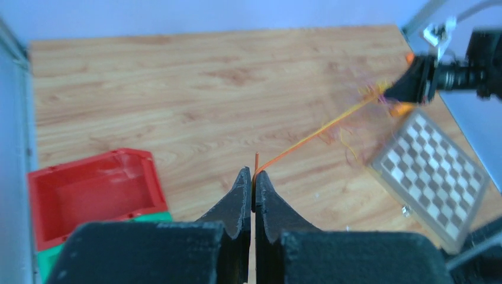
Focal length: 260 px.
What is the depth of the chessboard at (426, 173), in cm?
66.0
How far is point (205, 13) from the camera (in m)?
0.628
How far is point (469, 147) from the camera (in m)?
0.794
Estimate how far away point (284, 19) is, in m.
0.736
